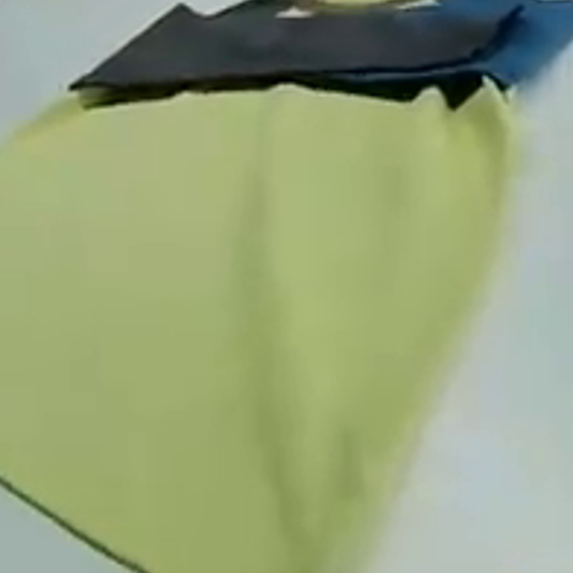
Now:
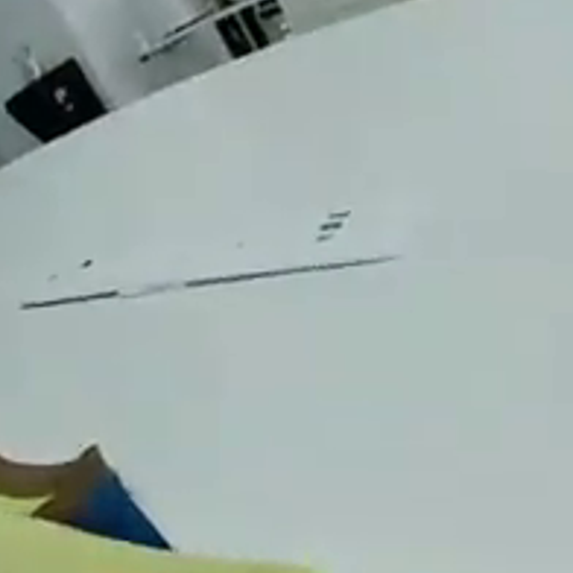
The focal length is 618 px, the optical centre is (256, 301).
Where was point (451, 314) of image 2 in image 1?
out of view
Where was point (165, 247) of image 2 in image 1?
out of view
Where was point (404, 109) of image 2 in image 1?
out of view
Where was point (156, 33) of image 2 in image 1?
out of view
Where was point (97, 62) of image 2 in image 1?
out of view
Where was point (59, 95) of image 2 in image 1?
out of view
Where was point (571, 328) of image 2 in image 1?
out of view
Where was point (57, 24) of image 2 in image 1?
out of view
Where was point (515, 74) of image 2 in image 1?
out of view
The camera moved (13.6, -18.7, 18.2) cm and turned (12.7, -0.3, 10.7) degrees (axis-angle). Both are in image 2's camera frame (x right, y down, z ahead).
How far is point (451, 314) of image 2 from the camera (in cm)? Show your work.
Same point in image 1: out of view, so can't triangulate
Depth by eye: about 21.3 cm
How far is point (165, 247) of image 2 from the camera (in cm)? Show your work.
Same point in image 1: out of view, so can't triangulate
Depth by eye: about 39.6 cm
